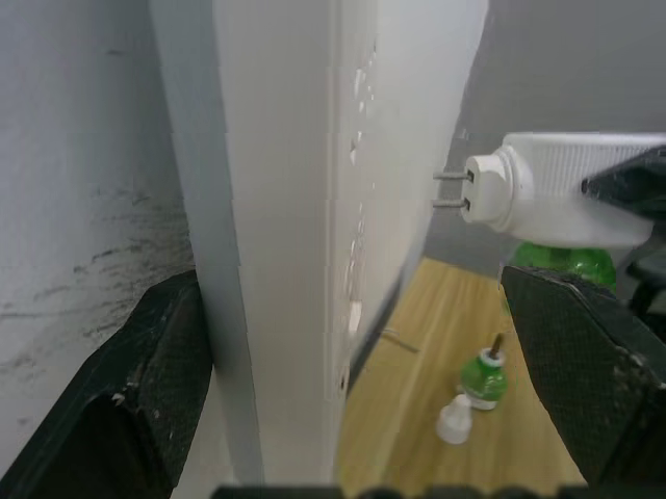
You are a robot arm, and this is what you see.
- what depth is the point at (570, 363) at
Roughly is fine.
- ~7 cm
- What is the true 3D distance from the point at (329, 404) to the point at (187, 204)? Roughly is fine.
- ~6 cm
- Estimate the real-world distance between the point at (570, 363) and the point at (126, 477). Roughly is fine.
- ~8 cm
